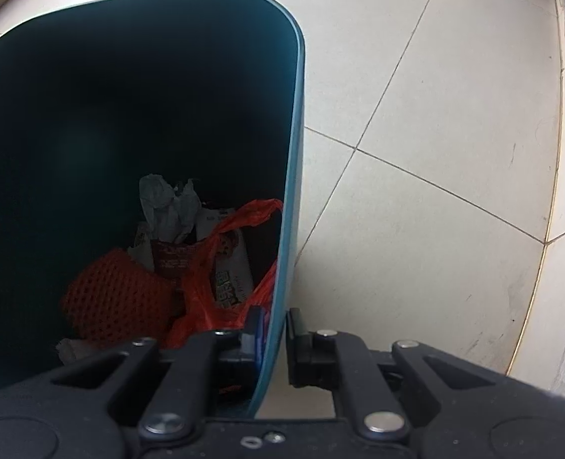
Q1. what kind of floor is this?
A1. It's a pale tiled floor with thin dark joints.

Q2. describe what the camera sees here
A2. A dark gripper is at the rim of a blue-green bin holding some trash, including red plastic and crumpled white material, on a light tiled floor.

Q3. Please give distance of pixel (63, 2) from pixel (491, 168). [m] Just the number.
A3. 0.916

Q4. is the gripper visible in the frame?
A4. Yes, along the bottom edge.

